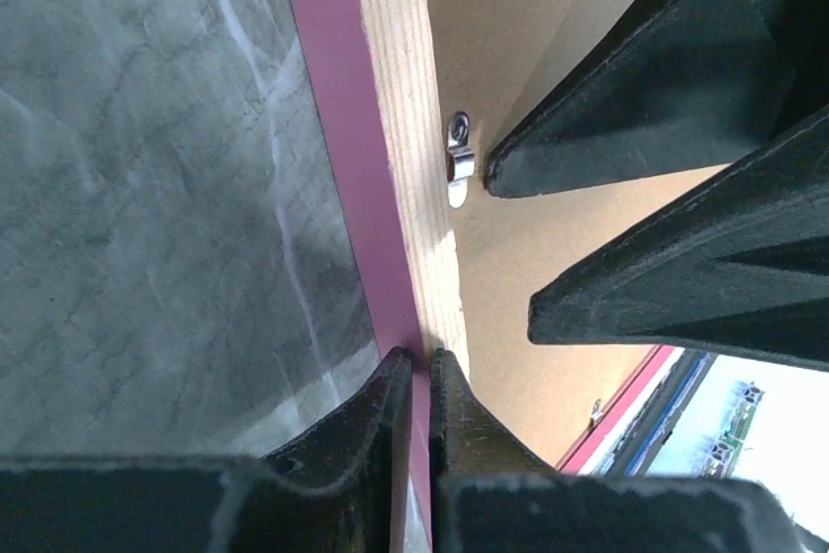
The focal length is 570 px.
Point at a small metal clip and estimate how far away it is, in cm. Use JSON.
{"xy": [460, 154], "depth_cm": 13.6}
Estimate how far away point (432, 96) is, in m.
0.111
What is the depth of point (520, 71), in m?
0.145
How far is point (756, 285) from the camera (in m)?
0.106
